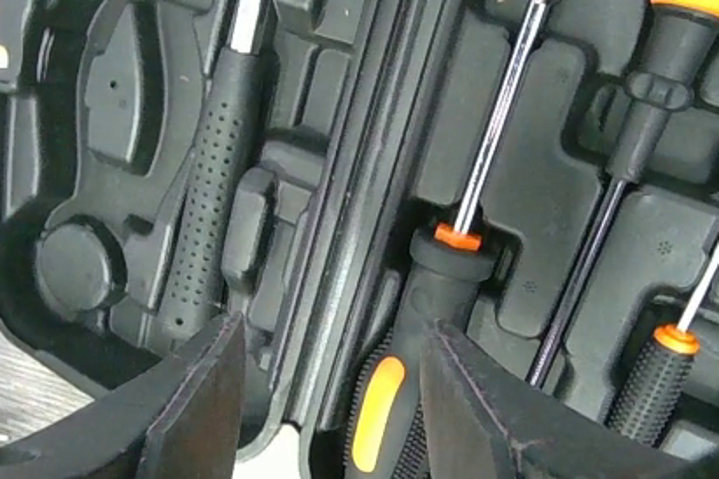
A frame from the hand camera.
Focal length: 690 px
the open black plastic tool case @ (107, 156) along-axis offset from the fingertips:
103 millimetres
side shift to align with the open black plastic tool case @ (107, 156):
left: 82 millimetres
